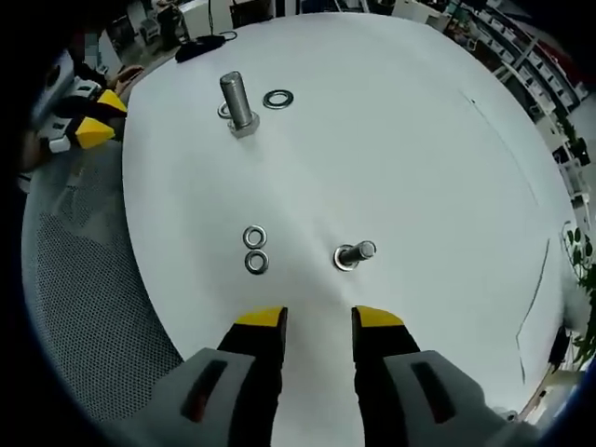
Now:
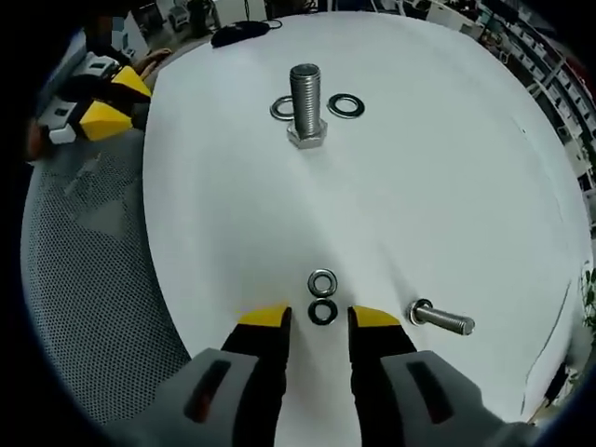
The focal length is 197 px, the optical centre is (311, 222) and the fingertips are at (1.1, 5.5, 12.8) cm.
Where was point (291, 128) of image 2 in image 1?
[230, 123]
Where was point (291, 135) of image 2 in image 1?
[230, 128]
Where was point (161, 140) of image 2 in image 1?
[136, 147]
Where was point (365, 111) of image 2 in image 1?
[294, 100]
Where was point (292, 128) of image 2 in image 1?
[231, 122]
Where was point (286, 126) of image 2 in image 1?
[228, 122]
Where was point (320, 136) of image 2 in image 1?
[252, 125]
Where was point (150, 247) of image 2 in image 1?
[133, 250]
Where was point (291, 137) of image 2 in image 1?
[231, 129]
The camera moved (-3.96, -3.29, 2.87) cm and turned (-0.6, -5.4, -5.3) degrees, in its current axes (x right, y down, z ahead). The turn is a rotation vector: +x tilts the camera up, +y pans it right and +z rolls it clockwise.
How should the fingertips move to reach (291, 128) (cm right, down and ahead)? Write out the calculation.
In image 1: (230, 123)
Lens distortion: too large to triangulate
Depth by eye ≈ 14.8 cm
Right of the camera ≈ -1.6 cm
Down from the camera ≈ -7.7 cm
Offset = (right, down, depth) − fingertips = (-1.6, -7.7, 14.8) − (1.1, 5.5, 12.8) = (-2.7, -13.2, 2.0) cm
Between the fingers? no
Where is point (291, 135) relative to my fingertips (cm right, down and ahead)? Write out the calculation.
In image 1: (230, 128)
Lens distortion: too large to triangulate
Depth by eye ≈ 14.9 cm
Right of the camera ≈ -1.6 cm
Down from the camera ≈ -7.1 cm
Offset = (right, down, depth) − fingertips = (-1.6, -7.1, 14.9) − (1.1, 5.5, 12.8) = (-2.7, -12.6, 2.1) cm
Between the fingers? no
